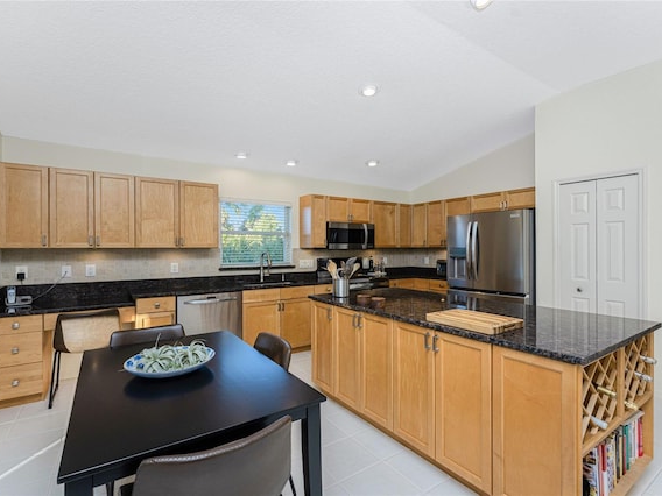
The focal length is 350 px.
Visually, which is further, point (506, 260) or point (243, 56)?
point (506, 260)

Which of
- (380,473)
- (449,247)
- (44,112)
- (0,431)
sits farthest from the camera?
(449,247)

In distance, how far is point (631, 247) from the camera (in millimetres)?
3086

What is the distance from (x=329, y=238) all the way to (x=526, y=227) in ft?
8.09

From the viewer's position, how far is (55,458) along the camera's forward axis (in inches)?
87.3

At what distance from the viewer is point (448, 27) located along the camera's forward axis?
253cm

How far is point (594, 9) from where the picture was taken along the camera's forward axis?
91.6 inches

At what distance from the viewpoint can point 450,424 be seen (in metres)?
1.90

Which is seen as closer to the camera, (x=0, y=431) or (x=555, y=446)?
(x=555, y=446)

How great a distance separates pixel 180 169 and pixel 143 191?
0.58 metres

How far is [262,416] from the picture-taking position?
124 cm

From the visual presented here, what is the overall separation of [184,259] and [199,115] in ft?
5.63

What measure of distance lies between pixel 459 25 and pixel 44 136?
381 centimetres

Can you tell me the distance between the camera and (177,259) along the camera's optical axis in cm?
416

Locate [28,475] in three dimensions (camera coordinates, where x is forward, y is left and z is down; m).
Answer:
(2.05, 1.75, 1.32)

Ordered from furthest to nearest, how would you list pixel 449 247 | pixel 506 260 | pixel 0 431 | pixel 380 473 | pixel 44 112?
pixel 449 247 > pixel 506 260 > pixel 44 112 > pixel 0 431 > pixel 380 473

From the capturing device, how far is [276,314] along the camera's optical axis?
4.27 m

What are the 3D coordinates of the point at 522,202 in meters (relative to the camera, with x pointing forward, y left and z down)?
(4.38, -2.43, -0.58)

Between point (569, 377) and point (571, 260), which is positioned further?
point (571, 260)

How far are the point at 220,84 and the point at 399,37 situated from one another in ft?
4.85

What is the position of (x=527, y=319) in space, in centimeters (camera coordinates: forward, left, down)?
(203, -116, 42)

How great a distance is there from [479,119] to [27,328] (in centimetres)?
481

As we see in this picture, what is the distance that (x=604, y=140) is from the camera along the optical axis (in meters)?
3.20
